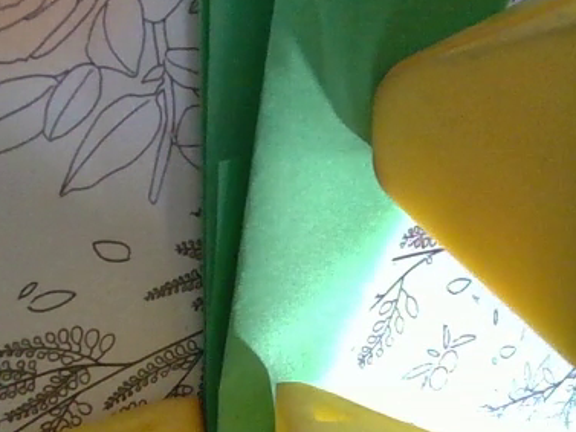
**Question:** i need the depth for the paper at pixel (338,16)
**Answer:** around 8.4 cm

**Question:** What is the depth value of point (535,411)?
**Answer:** around 14.3 cm

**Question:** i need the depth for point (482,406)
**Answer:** around 13.1 cm

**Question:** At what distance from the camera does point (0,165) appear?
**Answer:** around 7.0 cm

